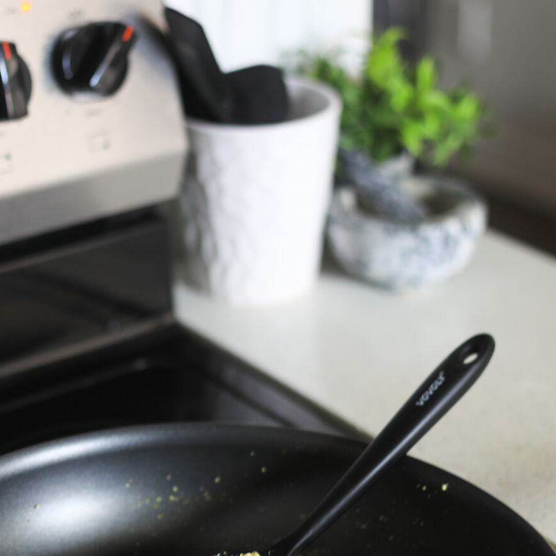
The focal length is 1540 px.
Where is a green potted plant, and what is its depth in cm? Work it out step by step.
Pixel: (390, 152)
Opposite edges: (387, 31), (414, 284)
Size in pixels = sqrt((414 - 387)^2 + (284 - 31)^2) = 254 px
Real size ≈ 17.5 cm
Distance from the camera = focal length * real size / size in pixels = 1540 * 17.5 / 254 = 106.1 cm
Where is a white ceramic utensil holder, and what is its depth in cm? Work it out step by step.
Pixel: (260, 200)
Opposite edges: (224, 301), (304, 79)
Size in pixels = sqrt((304 - 224)^2 + (301 - 79)^2) = 236 px
Real size ≈ 15.2 cm
Distance from the camera = focal length * real size / size in pixels = 1540 * 15.2 / 236 = 99.2 cm
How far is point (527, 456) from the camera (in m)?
0.843
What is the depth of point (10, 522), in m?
0.810
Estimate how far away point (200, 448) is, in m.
0.832
